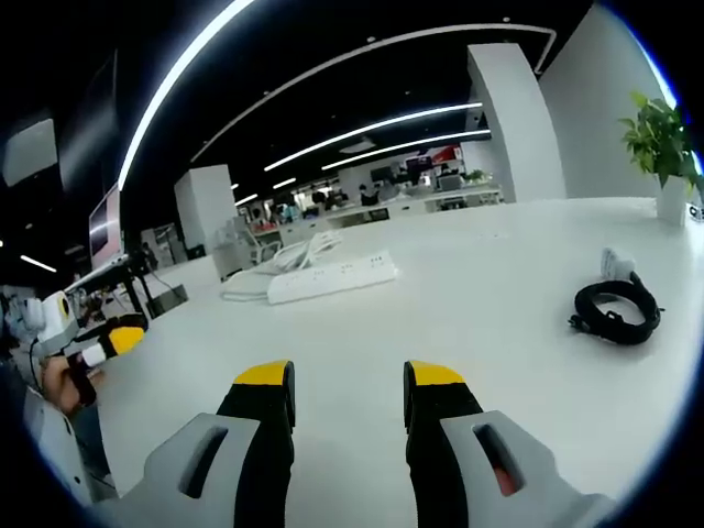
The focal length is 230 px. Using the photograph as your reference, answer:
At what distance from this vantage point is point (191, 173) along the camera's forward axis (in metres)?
3.575

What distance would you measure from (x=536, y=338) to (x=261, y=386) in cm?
19.6

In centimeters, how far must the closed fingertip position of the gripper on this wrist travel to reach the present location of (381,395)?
4.0

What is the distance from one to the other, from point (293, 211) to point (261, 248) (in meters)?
1.423

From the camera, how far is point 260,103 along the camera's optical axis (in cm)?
257.2

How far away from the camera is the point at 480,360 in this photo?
0.144 metres

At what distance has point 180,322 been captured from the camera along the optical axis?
0.365 meters

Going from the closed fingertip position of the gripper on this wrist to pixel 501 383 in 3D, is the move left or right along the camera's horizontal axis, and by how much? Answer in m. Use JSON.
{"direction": "right", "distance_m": 0.090}

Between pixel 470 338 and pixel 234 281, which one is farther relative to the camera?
pixel 234 281

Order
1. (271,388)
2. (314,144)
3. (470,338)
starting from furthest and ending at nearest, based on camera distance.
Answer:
(314,144), (470,338), (271,388)

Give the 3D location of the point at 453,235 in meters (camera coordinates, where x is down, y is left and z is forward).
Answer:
(-0.066, -0.246, 0.510)

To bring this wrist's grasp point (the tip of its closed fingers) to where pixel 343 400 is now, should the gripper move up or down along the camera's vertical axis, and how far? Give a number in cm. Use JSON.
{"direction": "down", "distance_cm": 4.1}

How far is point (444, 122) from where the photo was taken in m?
3.997

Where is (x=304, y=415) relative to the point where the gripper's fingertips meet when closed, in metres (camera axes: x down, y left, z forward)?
(0.050, 0.043, 0.009)

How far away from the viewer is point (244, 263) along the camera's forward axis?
11.726 feet

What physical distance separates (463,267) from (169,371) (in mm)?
423

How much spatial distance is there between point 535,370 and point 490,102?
3112 mm

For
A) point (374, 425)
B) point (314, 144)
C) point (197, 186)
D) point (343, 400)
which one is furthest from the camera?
point (314, 144)

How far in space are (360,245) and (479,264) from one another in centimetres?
37.9

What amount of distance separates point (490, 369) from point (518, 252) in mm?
266

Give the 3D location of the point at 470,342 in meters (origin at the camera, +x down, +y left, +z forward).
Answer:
(0.065, -0.100, 0.166)

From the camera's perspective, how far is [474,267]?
0.991 ft

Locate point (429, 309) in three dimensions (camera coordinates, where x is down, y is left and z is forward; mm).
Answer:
(48, -85, 234)

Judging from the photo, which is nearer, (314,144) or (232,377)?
(232,377)

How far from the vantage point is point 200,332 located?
304 millimetres

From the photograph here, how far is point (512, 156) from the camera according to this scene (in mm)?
1945

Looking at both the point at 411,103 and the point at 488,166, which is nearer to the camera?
the point at 411,103
